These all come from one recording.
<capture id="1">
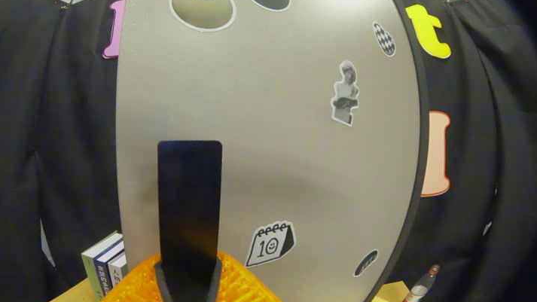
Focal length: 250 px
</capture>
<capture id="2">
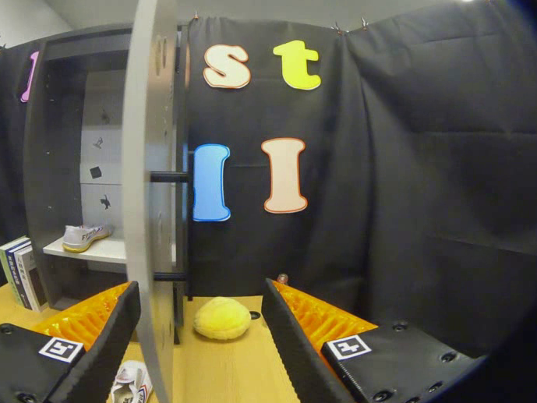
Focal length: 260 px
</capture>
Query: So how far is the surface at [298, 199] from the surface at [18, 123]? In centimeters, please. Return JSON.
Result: {"result_cm": 105.4}
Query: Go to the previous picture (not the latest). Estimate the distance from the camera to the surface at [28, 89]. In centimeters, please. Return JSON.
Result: {"result_cm": 58.8}
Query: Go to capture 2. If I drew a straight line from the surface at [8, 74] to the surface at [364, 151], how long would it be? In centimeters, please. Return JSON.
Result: {"result_cm": 143.0}
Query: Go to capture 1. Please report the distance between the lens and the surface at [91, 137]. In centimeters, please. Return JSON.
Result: {"result_cm": 67.4}
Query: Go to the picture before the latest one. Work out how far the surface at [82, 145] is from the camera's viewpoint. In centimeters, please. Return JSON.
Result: {"result_cm": 67.0}
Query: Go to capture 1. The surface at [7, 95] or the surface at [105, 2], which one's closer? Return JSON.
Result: {"result": "surface at [7, 95]"}
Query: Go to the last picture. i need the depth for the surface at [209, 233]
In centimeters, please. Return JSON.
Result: {"result_cm": 74.7}
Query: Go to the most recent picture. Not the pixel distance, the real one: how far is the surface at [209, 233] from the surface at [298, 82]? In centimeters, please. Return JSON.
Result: {"result_cm": 63.7}
